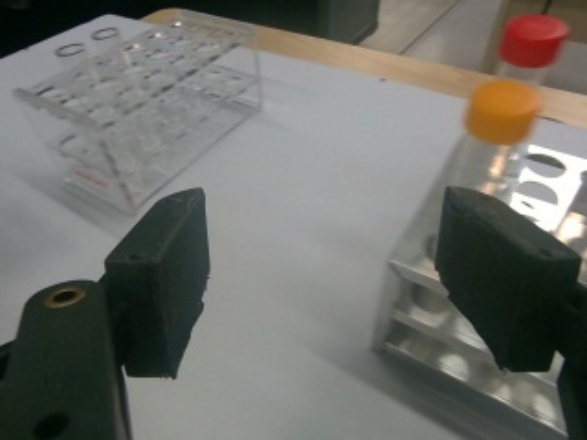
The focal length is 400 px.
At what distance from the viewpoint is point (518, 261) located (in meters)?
0.071

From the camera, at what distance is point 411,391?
0.187m

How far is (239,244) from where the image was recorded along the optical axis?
252 millimetres

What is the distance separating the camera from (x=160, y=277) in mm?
70

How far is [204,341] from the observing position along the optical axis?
0.681 ft

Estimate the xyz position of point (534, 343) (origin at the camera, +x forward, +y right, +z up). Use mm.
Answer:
(73, 45, -23)

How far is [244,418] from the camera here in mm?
181

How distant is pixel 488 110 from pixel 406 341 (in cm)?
11.4

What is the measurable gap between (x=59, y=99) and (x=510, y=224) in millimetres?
266

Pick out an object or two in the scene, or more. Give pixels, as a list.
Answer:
- metal rack [496,358]

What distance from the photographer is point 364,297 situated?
0.728ft

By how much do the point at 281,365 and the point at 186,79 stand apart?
0.633 feet

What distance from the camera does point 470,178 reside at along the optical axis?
13.5cm

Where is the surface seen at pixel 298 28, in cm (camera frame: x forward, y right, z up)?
(145.7, 1.7, 70.3)

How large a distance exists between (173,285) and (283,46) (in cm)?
48.2

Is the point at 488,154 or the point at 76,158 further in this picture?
the point at 76,158

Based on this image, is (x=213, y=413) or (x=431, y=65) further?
(x=431, y=65)

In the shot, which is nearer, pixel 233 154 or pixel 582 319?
pixel 582 319
